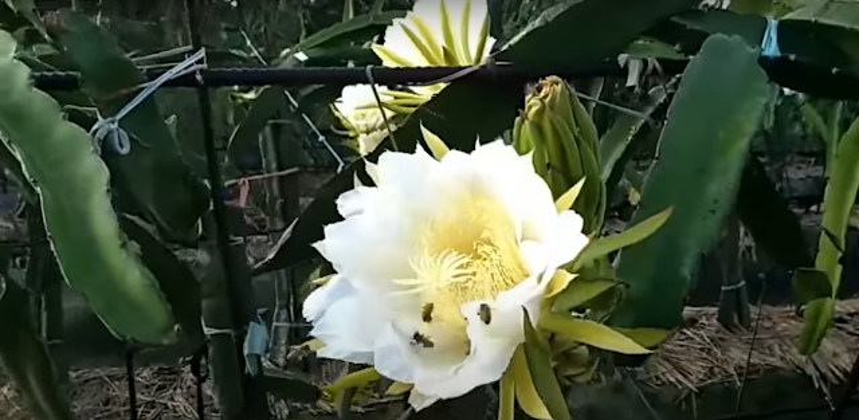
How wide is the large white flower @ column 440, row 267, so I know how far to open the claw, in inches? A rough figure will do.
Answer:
7
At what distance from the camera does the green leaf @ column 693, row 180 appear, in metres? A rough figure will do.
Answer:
1.08
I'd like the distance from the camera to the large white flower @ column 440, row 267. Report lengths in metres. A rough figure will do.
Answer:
1.01
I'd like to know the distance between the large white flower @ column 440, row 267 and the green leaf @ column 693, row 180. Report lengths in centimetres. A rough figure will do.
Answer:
21
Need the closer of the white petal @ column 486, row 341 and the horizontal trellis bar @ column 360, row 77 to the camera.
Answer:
white petal
